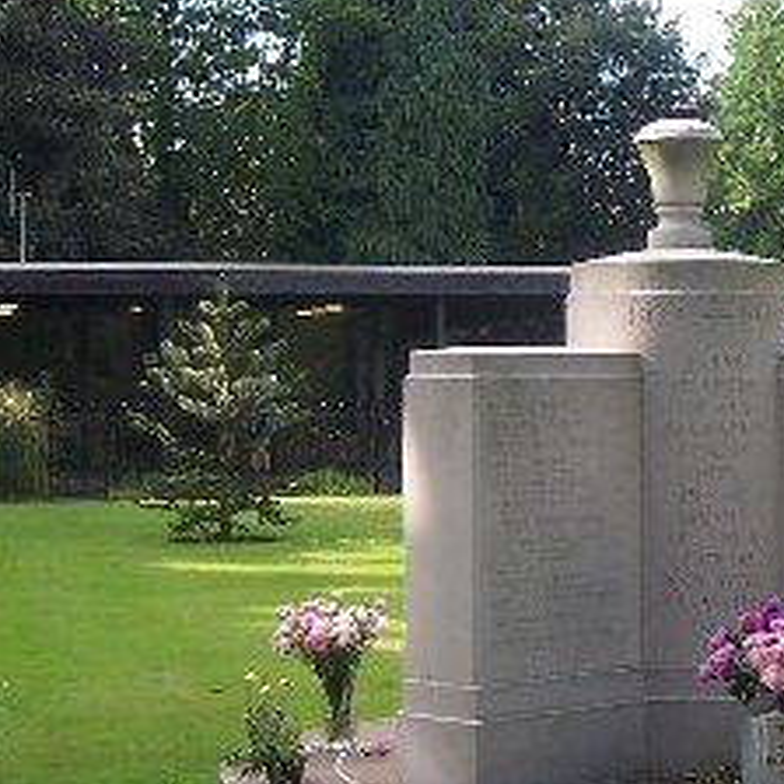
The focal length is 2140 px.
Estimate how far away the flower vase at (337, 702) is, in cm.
928.9
